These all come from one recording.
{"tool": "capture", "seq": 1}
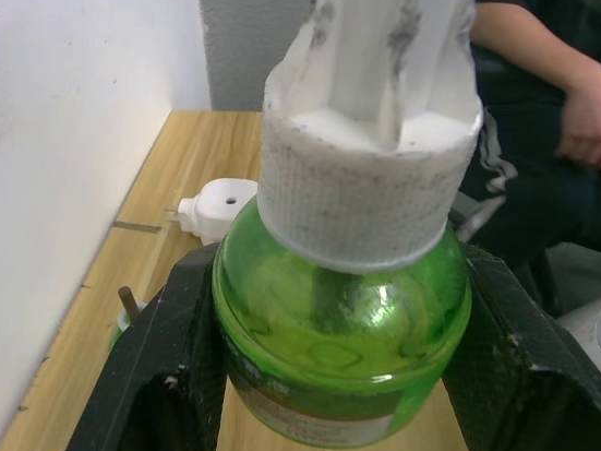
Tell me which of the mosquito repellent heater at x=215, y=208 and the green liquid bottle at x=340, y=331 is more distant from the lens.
That would be the mosquito repellent heater.

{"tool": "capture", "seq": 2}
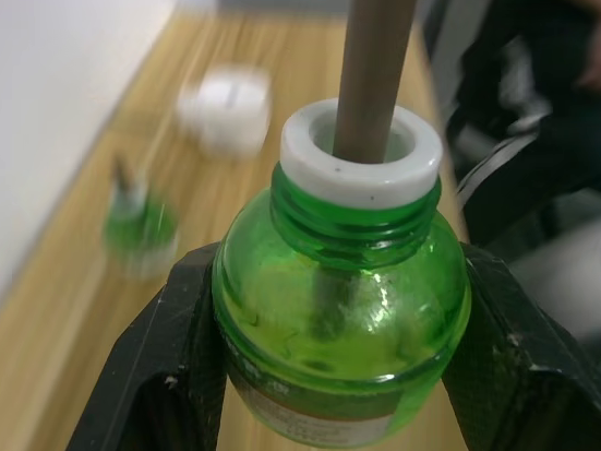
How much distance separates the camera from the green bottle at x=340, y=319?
About 6.3 centimeters.

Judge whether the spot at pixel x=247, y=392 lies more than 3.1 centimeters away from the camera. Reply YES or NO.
YES.

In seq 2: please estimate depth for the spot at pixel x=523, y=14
The spot at pixel x=523, y=14 sits about 88.1 centimeters away.

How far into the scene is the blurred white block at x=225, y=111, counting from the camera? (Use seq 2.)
Estimated at 31.9 centimeters.

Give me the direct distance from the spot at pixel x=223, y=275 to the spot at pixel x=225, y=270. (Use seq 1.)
My estimate is 0.1 centimeters.

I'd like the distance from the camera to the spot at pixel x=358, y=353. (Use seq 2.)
Maybe 6.3 centimeters.

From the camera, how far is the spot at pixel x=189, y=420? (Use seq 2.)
The camera is 6.3 centimeters from the spot at pixel x=189, y=420.

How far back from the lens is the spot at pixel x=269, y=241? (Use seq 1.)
Estimated at 6.0 centimeters.

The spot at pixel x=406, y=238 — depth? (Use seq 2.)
6.2 centimeters or so.

